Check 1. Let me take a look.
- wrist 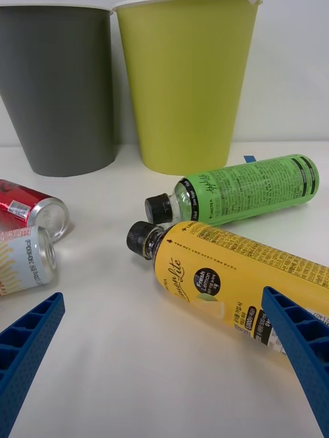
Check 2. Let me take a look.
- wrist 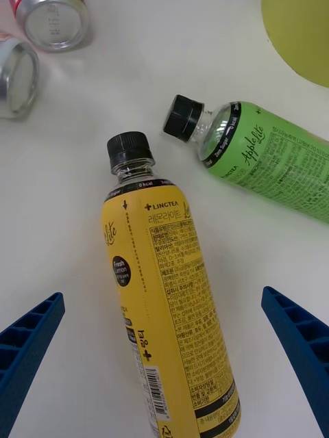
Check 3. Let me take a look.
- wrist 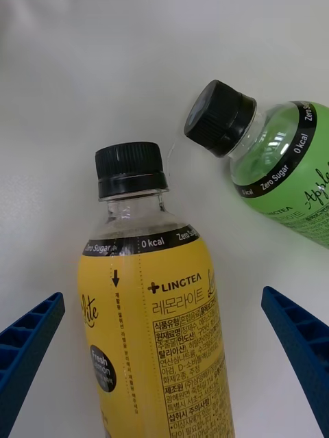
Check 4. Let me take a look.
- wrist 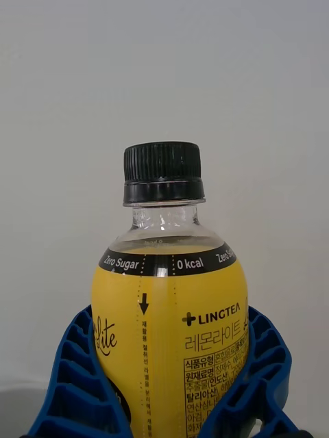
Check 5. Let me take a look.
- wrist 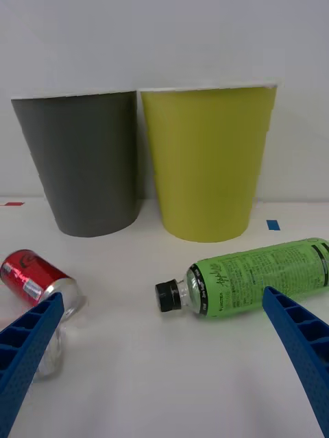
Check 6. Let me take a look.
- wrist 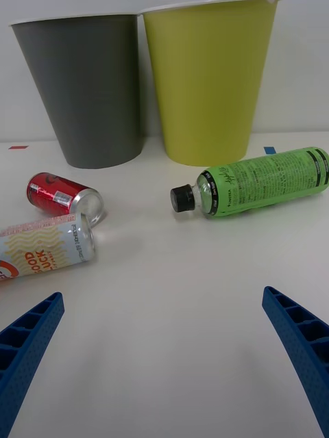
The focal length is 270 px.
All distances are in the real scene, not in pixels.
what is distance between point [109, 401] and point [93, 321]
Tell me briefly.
The Euclidean distance from point [109, 401] to point [93, 321] measures 2.7 inches.
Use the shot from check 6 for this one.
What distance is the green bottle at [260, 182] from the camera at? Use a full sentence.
From the lens, the green bottle at [260, 182] is about 12.4 inches away.
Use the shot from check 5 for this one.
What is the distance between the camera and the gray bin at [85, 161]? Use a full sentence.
Relative to the camera, the gray bin at [85, 161] sits at a depth of 16.0 inches.
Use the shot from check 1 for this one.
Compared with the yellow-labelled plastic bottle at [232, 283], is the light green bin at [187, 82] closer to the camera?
no
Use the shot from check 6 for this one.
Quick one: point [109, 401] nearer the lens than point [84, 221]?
yes
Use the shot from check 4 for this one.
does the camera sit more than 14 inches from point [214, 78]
no
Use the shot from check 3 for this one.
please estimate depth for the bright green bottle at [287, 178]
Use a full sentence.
The camera sees the bright green bottle at [287, 178] at a depth of 4.9 inches.
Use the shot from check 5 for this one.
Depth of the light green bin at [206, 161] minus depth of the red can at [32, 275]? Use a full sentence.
The depth offset of the light green bin at [206, 161] relative to the red can at [32, 275] is 2.4 inches.
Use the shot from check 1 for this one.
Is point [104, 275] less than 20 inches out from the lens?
yes
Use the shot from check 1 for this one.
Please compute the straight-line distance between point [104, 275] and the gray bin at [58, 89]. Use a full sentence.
The straight-line distance between point [104, 275] and the gray bin at [58, 89] is 11.2 inches.
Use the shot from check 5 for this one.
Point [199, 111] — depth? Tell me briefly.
The distance between the lens and point [199, 111] is 12.9 inches.
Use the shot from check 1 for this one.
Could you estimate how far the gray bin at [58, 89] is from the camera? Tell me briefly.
The depth of the gray bin at [58, 89] is 14.9 inches.
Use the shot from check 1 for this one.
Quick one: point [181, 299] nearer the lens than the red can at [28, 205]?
yes
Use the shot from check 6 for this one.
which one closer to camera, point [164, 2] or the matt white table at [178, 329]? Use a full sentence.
Between point [164, 2] and the matt white table at [178, 329], the one closer to the camera is the matt white table at [178, 329].
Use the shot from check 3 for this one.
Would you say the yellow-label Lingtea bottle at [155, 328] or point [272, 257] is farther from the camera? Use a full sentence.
Of the yellow-label Lingtea bottle at [155, 328] and point [272, 257], the camera is farther from point [272, 257].
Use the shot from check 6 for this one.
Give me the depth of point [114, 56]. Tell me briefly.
Looking through the camera, point [114, 56] is about 16.0 inches away.
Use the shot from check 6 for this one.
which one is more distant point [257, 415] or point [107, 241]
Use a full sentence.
Checking point [257, 415] against point [107, 241], the farther from the camera turns out to be point [107, 241].
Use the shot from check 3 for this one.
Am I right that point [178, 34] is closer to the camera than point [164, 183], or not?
no
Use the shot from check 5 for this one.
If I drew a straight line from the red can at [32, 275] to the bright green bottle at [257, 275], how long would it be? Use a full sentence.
A straight line from the red can at [32, 275] to the bright green bottle at [257, 275] would be 9.7 inches long.
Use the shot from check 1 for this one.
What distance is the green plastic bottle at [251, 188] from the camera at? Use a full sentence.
Judging by eye, the green plastic bottle at [251, 188] is 11.4 inches from the camera.
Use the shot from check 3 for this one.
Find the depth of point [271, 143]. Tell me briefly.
In camera coordinates, point [271, 143] has a depth of 5.0 inches.
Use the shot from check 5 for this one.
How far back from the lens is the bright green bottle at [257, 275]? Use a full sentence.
The bright green bottle at [257, 275] is at a depth of 10.8 inches.
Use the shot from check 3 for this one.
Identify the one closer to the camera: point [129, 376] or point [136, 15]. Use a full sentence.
Between point [129, 376] and point [136, 15], the one that comes first in depth is point [129, 376].
